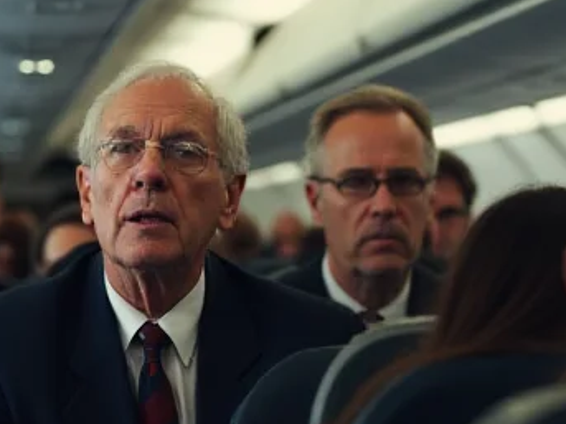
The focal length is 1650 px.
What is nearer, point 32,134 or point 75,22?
point 75,22

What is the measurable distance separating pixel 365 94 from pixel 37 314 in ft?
6.71

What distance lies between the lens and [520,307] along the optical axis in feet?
7.99

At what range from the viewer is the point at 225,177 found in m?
4.37

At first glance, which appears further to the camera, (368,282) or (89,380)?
(368,282)

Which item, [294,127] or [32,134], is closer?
[294,127]

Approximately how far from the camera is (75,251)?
4.74 meters

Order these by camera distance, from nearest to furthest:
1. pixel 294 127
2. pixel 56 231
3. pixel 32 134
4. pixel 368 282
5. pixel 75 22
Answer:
1. pixel 368 282
2. pixel 56 231
3. pixel 75 22
4. pixel 294 127
5. pixel 32 134

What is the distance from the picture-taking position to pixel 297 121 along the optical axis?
15.7 meters

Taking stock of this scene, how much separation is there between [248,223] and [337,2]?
6.14 ft

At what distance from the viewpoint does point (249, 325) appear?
4029 mm

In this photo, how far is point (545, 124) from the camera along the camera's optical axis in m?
13.3

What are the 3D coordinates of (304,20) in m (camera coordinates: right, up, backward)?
(0.17, 1.53, -13.30)

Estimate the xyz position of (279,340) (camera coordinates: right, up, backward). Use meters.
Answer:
(-0.01, -0.31, -4.01)

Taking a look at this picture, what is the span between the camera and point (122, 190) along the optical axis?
4167mm

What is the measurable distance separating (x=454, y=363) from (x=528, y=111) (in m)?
10.9

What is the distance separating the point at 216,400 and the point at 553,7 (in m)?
4.86

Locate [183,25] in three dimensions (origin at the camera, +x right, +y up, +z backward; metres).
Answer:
(-0.88, 1.64, -14.61)

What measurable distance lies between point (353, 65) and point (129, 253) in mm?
7774

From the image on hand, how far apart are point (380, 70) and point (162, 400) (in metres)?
7.89

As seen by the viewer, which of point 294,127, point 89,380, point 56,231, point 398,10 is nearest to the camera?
point 89,380

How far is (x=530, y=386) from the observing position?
2.32 metres

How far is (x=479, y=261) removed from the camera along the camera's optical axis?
2.52 metres
